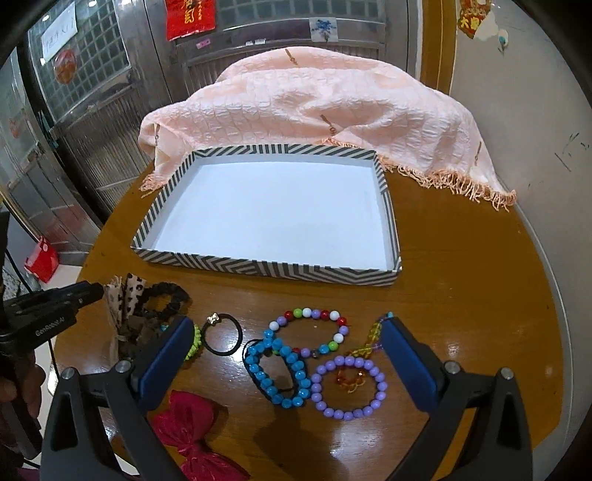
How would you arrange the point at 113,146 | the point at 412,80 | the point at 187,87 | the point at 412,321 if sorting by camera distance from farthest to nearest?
1. the point at 113,146
2. the point at 187,87
3. the point at 412,80
4. the point at 412,321

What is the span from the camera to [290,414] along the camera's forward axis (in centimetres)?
16.9

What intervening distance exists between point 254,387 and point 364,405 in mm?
105

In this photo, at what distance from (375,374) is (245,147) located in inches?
14.99

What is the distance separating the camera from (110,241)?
0.327m

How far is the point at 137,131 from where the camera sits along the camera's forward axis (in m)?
0.692

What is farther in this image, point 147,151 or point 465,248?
point 147,151

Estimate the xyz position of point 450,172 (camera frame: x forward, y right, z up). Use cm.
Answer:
(31.2, 29.9, 14.6)

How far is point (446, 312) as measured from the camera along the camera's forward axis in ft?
0.669

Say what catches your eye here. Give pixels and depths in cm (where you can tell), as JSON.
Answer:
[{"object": "multicolour bead bracelet", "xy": [315, 329]}, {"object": "purple bead bracelet", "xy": [347, 387]}, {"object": "black hair tie", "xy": [224, 335]}, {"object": "blue bead bracelet", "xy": [281, 374]}, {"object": "pink fringed blanket", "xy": [315, 107], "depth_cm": 37.1}, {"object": "striped box tray", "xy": [266, 266], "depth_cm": 22.9}]

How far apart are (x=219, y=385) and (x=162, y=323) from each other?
3.83 inches

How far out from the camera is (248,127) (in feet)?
1.303

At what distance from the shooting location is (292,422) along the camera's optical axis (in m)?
0.164

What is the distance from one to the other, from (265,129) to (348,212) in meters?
0.252

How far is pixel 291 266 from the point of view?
0.221m

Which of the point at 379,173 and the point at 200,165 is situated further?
the point at 200,165

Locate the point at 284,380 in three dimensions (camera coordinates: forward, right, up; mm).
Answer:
(188, -1, -120)

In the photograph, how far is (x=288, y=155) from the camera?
363 mm
